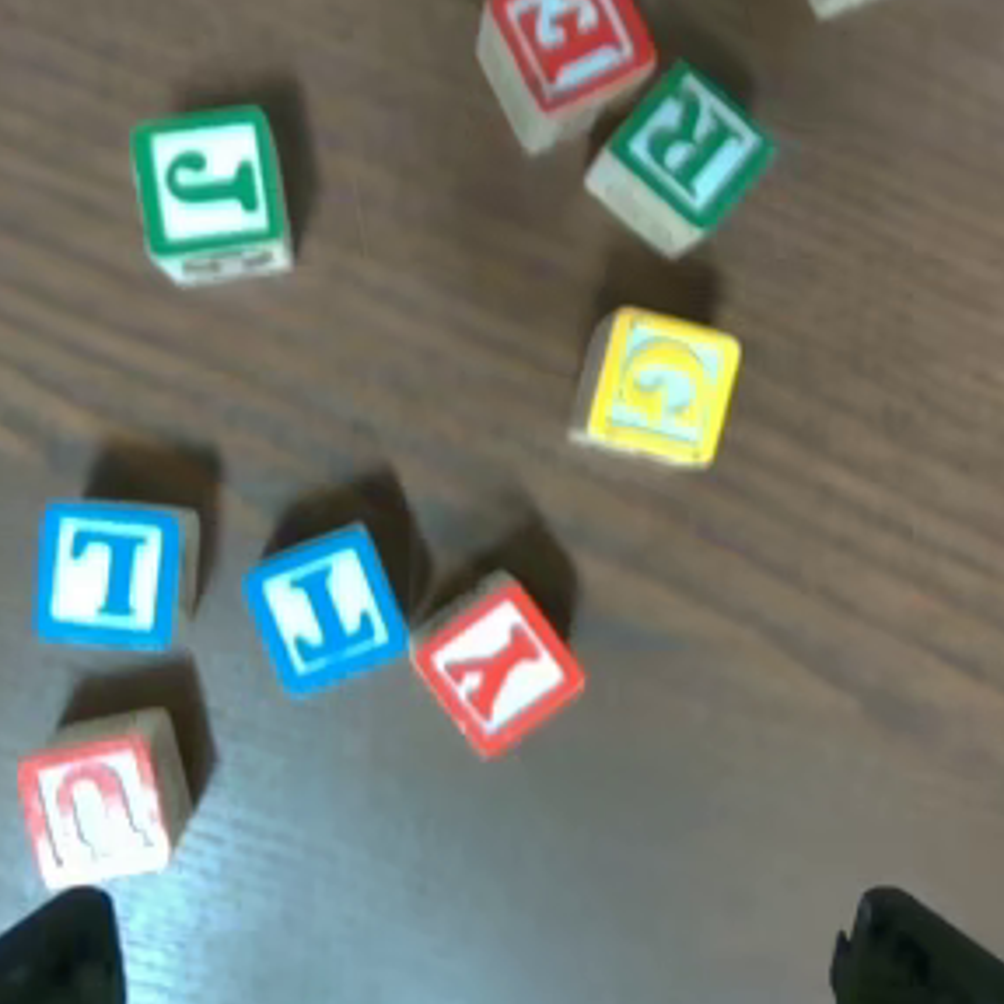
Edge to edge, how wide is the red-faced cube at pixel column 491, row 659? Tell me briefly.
3.0 centimetres or so.
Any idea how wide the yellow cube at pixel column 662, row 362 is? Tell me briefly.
Close to 3.3 centimetres.
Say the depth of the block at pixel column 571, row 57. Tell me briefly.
Roughly 25.2 centimetres from the viewpoint.
